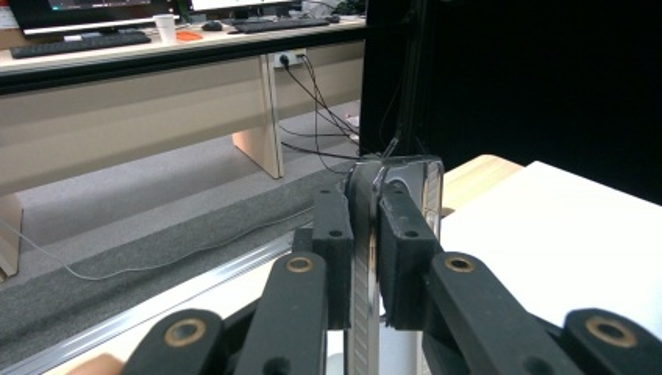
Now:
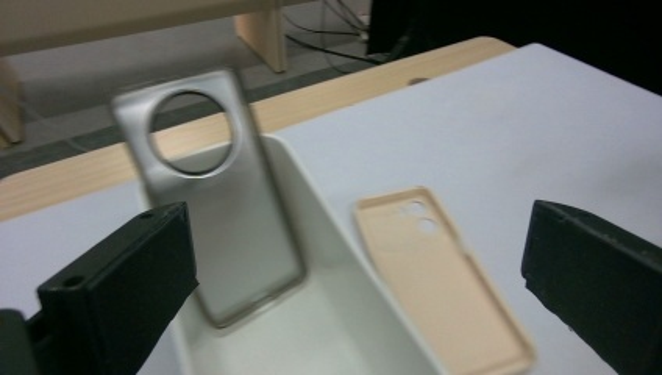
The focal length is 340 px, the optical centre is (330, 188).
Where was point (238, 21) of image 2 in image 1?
[235, 133]
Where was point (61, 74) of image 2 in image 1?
[63, 197]
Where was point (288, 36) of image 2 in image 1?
[283, 143]
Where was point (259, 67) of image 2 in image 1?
[258, 175]
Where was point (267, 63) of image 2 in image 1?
[265, 170]
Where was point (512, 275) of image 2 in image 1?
out of view
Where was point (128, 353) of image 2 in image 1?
on the gripper
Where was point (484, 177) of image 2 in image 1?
hidden
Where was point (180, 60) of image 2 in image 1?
[180, 173]
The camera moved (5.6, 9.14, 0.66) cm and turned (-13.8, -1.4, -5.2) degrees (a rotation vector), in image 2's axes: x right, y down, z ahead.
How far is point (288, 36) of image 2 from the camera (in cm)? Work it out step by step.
Same point in image 1: (283, 143)
Lens distortion: small
Corrected for the turn = (283, 143) rotated by (13.8, 1.4, 5.2) degrees = (297, 51)
Disparity in y = 51 - 36 = 15 px
Pixels from centre = 51 - 188 = -137 px
Depth = (focal length × move down - pixels from centre × move ahead) / disparity = (340 × 9.14 - (-137) × 0.66) / 15 = (3107.6 - (-90.42)) / 15 = 3198.02 / 15 = 213.2 cm
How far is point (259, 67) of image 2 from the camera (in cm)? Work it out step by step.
Same point in image 1: (258, 175)
Lens distortion: small
Corrected for the turn = (258, 175) rotated by (13.8, 1.4, 5.2) degrees = (269, 84)
Disparity in y = 84 - 67 = 17 px
Pixels from centre = 84 - 188 = -104 px
Depth = (focal length × move down - pixels from centre × move ahead) / disparity = (340 × 9.14 - (-104) × 0.66) / 17 = (3107.6 - (-68.64)) / 17 = 3176.24 / 17 = 186.8 cm
